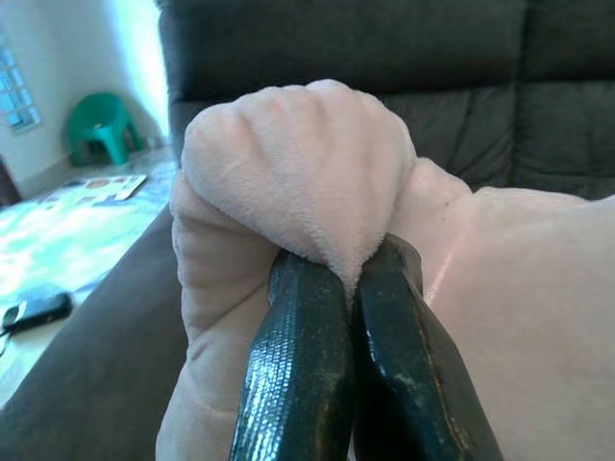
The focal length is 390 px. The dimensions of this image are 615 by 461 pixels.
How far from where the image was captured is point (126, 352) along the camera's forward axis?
1.305ft

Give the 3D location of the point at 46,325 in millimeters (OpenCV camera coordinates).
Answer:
(-560, 212, 818)

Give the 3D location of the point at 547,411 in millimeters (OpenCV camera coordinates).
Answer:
(56, 44, 90)

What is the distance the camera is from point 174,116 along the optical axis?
78.1 cm

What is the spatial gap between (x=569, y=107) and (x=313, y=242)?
0.909 metres

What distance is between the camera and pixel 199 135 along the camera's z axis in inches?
3.72

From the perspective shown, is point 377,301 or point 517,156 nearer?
point 377,301

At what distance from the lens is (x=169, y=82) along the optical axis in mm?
774

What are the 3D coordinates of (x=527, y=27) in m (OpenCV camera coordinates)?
(0.423, -0.386, 0.752)

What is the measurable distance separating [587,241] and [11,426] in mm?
445

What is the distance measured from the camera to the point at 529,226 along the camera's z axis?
0.415ft

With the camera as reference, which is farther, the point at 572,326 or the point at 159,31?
the point at 159,31

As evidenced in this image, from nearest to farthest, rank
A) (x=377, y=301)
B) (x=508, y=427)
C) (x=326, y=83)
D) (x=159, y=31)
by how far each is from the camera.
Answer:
1. (x=377, y=301)
2. (x=508, y=427)
3. (x=326, y=83)
4. (x=159, y=31)

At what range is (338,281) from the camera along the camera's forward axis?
0.068m

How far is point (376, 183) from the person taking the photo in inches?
3.42

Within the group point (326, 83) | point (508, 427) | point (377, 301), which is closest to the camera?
point (377, 301)

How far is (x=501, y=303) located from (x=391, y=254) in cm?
5.1

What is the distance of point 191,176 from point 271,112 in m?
0.025

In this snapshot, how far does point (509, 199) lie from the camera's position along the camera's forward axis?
0.458 ft

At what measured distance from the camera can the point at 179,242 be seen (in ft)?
0.354

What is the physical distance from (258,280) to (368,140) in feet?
0.162

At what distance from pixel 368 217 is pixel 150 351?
0.394 metres

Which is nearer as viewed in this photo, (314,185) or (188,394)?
(314,185)
